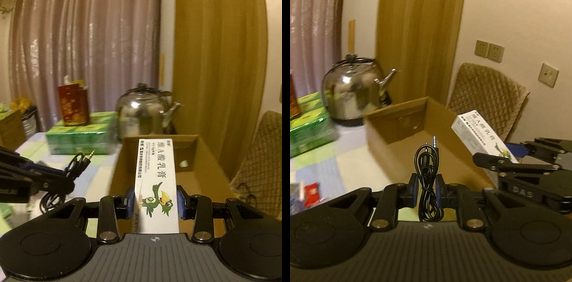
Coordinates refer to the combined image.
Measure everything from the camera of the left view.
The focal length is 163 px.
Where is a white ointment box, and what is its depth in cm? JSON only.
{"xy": [156, 180], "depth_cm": 14.1}
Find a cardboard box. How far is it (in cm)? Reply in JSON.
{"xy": [201, 173], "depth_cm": 43.7}
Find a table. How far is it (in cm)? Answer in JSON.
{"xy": [101, 173], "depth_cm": 50.7}
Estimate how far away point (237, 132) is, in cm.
82.2
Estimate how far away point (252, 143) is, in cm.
73.5
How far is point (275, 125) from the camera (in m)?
0.575
